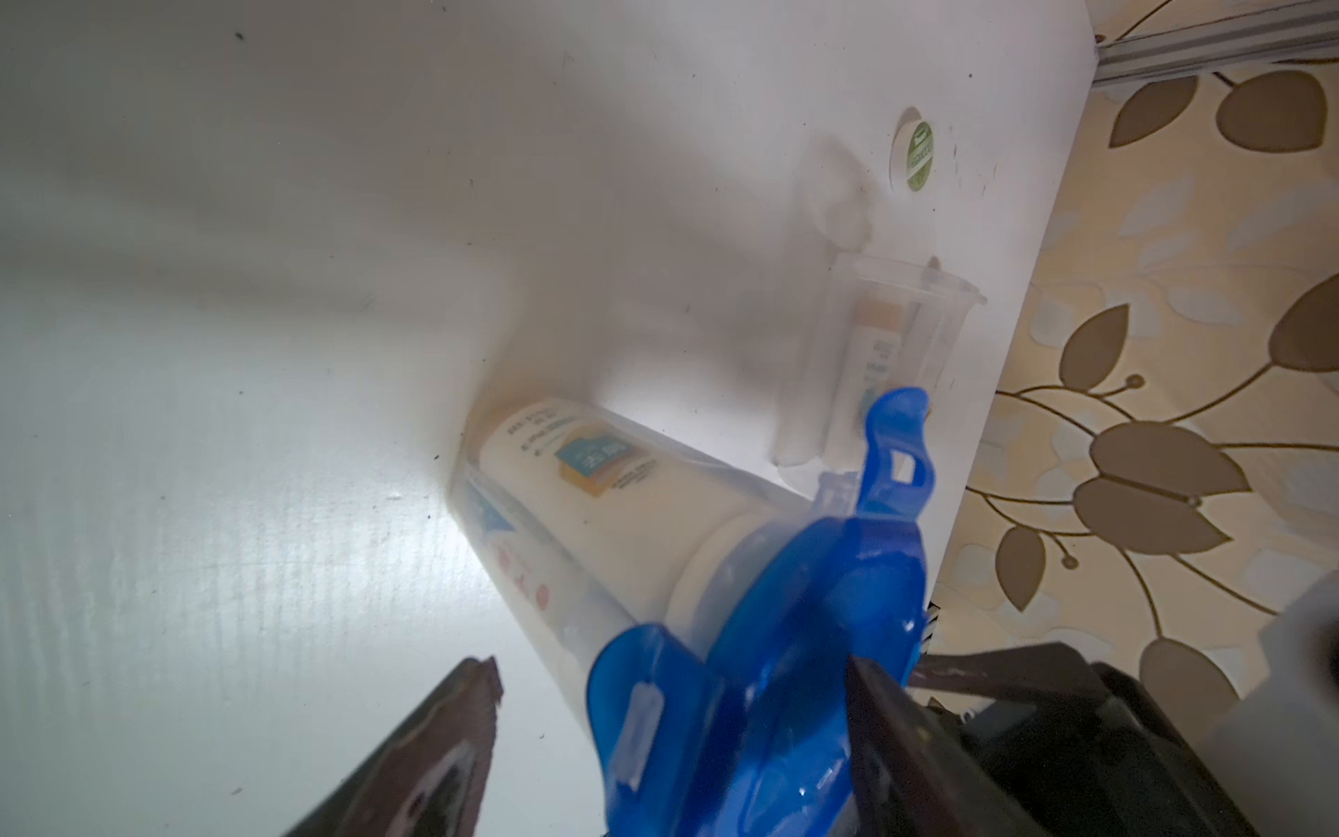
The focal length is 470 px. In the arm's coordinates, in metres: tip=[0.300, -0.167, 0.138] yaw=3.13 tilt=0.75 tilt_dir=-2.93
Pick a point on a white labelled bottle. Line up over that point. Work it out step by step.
White labelled bottle: pixel (578, 463)
Going straight down, the gripper lands at: (666, 679)
Gap right in the picture ≈ 0.019 m, after correcting for the viewing angle (in raw pixels, the point is left of the landing spot)
Gap up in the picture ≈ 0.020 m
Picture right, in the arm's axes = (cos(yaw), sin(yaw)) = (cos(3.13), sin(3.13)) = (-1.000, 0.012)
Picture up, in the arm's axes = (-sin(yaw), cos(yaw)) = (-0.012, -1.000)
Move = gap right * picture right + gap up * picture up = 0.019 * (-1.000, 0.012) + 0.020 * (-0.012, -1.000) = (-0.019, -0.020) m
Goal = tip + move = (0.300, -0.167) + (-0.019, -0.020) = (0.281, -0.187) m
Distance to move = sqrt((-0.019)^2 + (-0.020)^2) = 0.028 m
Lined up before the move (within 0.02 m)? 0.028 >= 0.02, so no
